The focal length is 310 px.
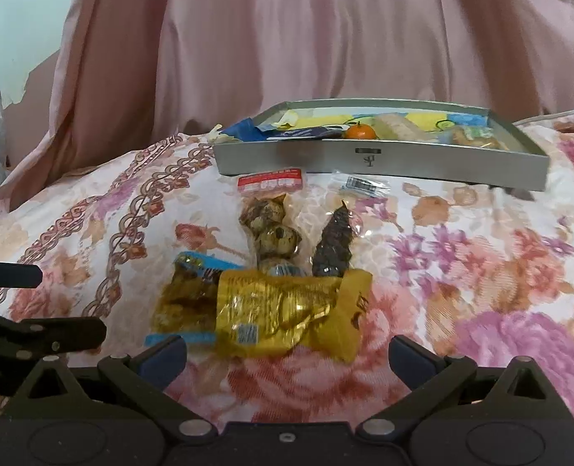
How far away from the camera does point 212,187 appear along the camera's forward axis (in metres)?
0.317

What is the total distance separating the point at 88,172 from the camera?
51.8cm

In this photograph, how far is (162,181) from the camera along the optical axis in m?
0.330

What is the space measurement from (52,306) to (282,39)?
60.3cm

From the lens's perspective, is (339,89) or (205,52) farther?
(339,89)

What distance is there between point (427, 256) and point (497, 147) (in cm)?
13.2

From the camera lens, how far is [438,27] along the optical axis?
0.435m

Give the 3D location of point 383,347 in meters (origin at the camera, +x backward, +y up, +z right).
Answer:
(-0.194, -0.077, 0.065)

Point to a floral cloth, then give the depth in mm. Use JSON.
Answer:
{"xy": [493, 242], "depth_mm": 213}

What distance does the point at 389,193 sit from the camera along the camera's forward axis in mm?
262

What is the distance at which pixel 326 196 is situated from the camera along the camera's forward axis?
0.271 m

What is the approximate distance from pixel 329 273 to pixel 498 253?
0.460 ft

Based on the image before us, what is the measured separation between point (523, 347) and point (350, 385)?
134 mm

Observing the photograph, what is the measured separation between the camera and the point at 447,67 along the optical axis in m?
0.481

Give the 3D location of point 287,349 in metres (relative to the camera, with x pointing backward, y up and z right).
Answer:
(-0.192, -0.075, 0.000)

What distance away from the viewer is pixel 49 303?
232mm

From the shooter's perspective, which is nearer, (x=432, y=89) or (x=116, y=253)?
(x=116, y=253)

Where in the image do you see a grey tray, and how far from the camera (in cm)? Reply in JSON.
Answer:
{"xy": [368, 161], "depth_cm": 27.7}

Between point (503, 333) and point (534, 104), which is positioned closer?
point (503, 333)
